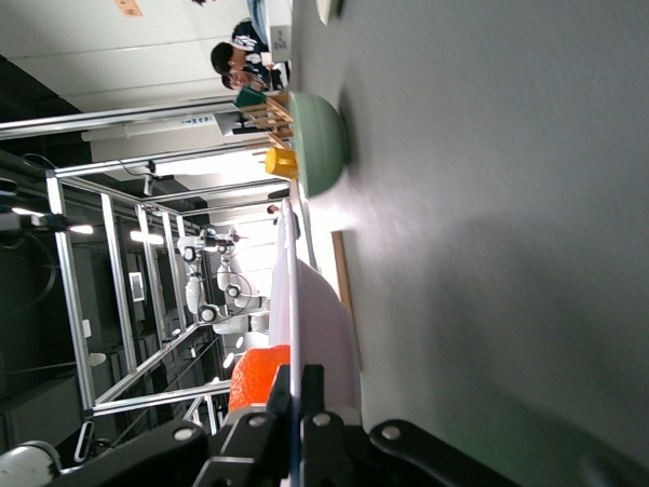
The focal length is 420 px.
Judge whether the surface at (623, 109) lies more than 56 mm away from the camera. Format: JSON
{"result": true}
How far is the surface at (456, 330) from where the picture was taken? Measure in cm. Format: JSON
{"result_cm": 24}
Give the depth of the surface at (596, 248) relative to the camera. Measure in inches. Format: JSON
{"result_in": 5}
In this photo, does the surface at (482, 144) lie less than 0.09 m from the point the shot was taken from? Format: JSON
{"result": false}
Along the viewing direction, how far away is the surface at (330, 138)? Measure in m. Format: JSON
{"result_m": 0.48}
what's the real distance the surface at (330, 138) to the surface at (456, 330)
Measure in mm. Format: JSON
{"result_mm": 299}
